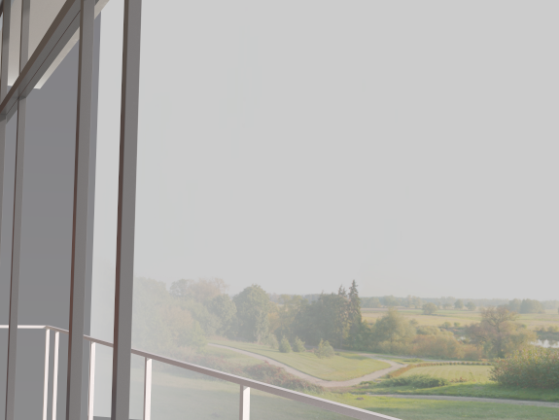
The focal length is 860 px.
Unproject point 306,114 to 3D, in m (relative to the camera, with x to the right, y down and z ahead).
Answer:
(0.74, -2.64, 24.00)

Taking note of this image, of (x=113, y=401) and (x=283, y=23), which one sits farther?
(x=283, y=23)

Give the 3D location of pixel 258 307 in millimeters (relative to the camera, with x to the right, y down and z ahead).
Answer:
(-598, 2703, 23809)

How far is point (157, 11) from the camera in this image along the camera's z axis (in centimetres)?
2544

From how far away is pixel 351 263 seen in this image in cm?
2328

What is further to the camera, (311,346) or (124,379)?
(311,346)

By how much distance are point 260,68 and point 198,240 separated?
16.9 feet

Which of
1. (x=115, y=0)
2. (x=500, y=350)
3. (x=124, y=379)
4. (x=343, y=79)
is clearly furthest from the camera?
(x=115, y=0)

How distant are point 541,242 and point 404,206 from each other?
348 cm

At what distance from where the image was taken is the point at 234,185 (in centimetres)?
2432

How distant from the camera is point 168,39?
25.3 meters

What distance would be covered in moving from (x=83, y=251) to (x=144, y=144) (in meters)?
22.9

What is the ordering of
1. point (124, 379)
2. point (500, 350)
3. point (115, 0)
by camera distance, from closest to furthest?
point (124, 379) < point (500, 350) < point (115, 0)

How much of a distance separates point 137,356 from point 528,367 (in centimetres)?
1061

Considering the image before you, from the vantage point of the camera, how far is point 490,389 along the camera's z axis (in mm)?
22101

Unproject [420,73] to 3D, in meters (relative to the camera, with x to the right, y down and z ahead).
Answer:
(3.72, -3.62, 23.32)

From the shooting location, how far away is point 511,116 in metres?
22.6

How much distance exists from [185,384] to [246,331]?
7.77 feet

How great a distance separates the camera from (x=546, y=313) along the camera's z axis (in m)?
21.9

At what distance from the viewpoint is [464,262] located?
2256cm

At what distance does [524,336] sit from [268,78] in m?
9.69

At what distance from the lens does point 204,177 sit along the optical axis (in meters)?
24.6

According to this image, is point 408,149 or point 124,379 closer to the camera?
point 124,379
